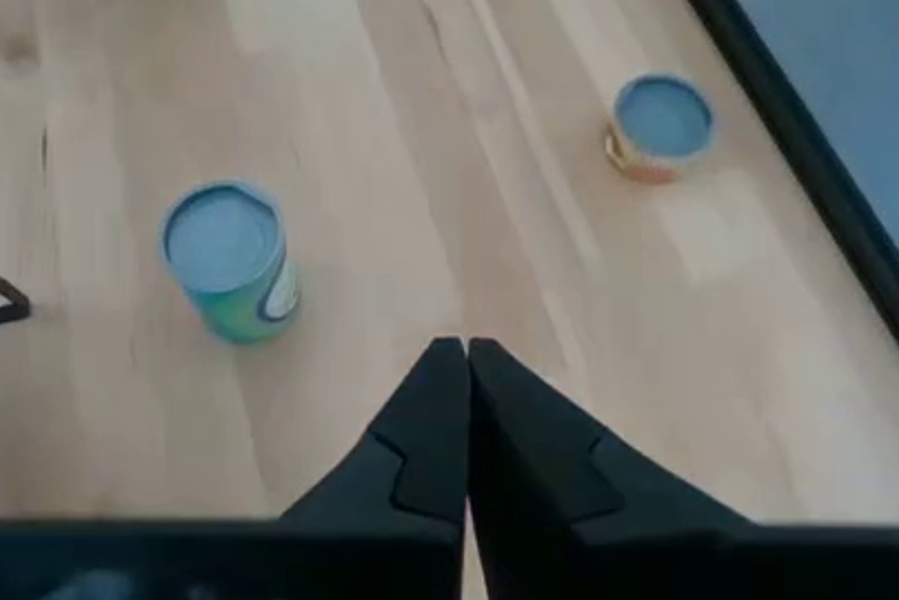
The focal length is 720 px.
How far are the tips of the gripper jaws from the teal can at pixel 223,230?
Roughly 28.9 cm.
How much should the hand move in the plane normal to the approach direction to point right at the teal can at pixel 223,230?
Left by 9.9 cm and down by 6.9 cm.
